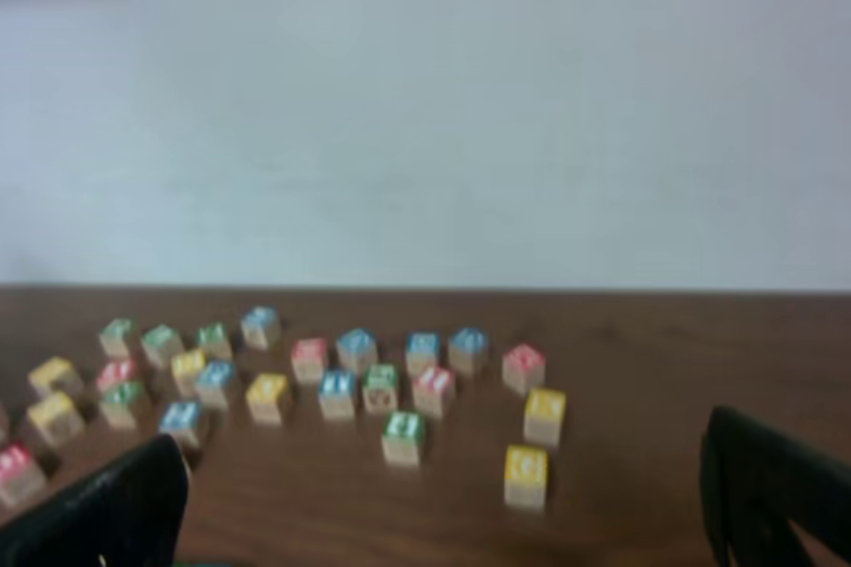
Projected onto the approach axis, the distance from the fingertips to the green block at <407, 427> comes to 26.5cm.
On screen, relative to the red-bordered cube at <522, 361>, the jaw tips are lower.
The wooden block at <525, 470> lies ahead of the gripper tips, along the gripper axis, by 21.8cm.
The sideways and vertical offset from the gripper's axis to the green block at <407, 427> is 1.9cm to the left and 21.6cm down.
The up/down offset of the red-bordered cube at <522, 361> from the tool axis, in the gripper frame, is 20.0cm down.
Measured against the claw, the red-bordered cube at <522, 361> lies right.
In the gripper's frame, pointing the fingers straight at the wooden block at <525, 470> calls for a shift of 7.1cm to the right and 21.6cm down.
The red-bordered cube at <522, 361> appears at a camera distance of 48.6cm.
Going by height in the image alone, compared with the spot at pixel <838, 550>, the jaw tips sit higher.
